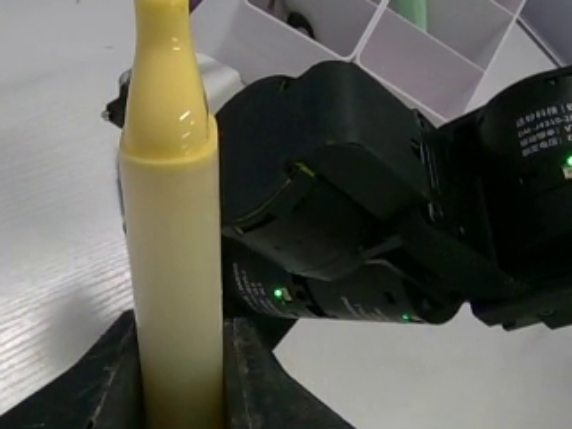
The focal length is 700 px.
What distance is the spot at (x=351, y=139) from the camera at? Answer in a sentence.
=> Looking through the camera, the spot at (x=351, y=139) is about 8.4 inches away.
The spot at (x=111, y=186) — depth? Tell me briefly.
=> The spot at (x=111, y=186) is at a depth of 18.3 inches.
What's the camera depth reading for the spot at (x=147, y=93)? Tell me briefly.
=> The depth of the spot at (x=147, y=93) is 3.6 inches.
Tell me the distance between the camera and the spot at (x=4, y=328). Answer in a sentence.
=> From where the picture was taken, the spot at (x=4, y=328) is about 15.2 inches away.
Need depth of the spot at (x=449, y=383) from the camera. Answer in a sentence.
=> The image puts the spot at (x=449, y=383) at a depth of 19.6 inches.
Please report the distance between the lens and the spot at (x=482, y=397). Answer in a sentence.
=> Relative to the camera, the spot at (x=482, y=397) sits at a depth of 19.9 inches.
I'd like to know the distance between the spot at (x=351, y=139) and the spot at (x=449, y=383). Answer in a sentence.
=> From the spot at (x=351, y=139) to the spot at (x=449, y=383) it is 13.1 inches.
